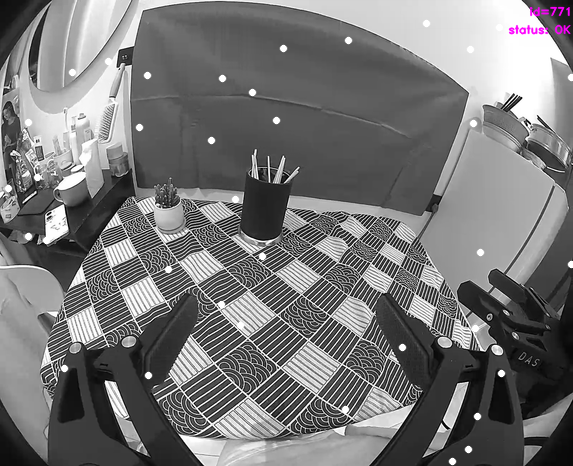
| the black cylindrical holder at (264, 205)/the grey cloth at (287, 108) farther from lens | The grey cloth. |
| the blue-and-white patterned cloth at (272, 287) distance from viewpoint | 43.9 centimeters. |
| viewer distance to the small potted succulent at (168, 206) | 47.3 centimeters. |
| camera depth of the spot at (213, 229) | 54.6 centimeters. |
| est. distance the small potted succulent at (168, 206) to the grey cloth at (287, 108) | 41.6 centimeters. |
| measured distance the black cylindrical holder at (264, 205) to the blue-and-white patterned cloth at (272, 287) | 17.5 centimeters. |
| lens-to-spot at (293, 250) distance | 54.3 centimeters. |
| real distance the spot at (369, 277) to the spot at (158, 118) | 74.3 centimeters. |
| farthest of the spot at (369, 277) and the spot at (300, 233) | The spot at (300, 233). |
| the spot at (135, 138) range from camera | 53.5 centimeters. |
